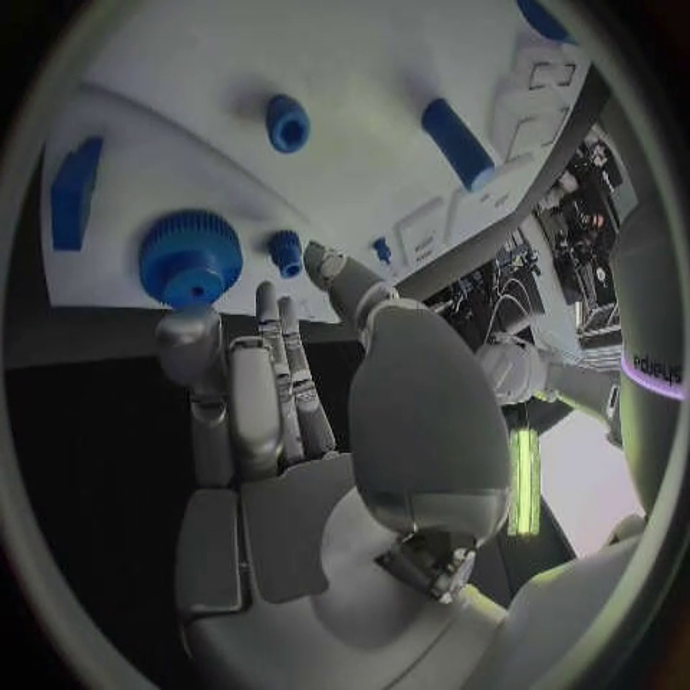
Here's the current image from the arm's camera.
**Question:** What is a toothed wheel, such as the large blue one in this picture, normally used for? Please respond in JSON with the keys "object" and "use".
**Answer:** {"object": "gear", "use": "transmitting rotational motion and torque between mechanical parts"}

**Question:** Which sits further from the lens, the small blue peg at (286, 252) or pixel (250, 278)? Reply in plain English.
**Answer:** Pixel (250, 278) sits farther back.

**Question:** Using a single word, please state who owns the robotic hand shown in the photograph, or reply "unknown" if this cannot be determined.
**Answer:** Unknown

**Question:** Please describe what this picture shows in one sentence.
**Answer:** A grey robotic hand is positioned beside a white surface holding several blue parts, including toothed wheels and cylindrical pieces, with cluttered equipment in the background.

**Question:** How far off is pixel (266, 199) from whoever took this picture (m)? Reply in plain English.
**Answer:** That's 0.091 m.

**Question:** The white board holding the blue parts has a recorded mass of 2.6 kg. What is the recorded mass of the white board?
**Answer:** It is 2.6 kg.

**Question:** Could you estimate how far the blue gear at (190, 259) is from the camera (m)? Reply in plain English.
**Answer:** 0.079 m from the camera.

